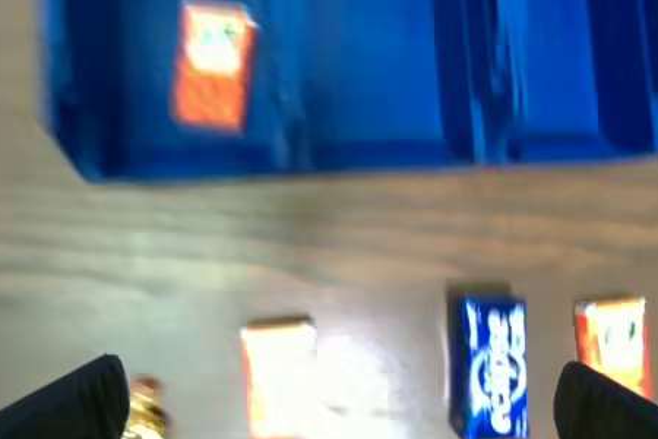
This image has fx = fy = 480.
Q: How far should the end effector advance along its axis to be level with the blue three-part tray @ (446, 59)? (Unit: inches) No need to be exact. Leave out the unit.
A: 8
Q: How far should the end effector advance along its axis to be level with the orange box @ (218, 27)? (Unit: inches) No need to be exact. Leave out the unit.
A: 7
Q: Would the jaws have to travel up or down in the wrist-cam image to be aimed directly at the blue three-part tray?
A: up
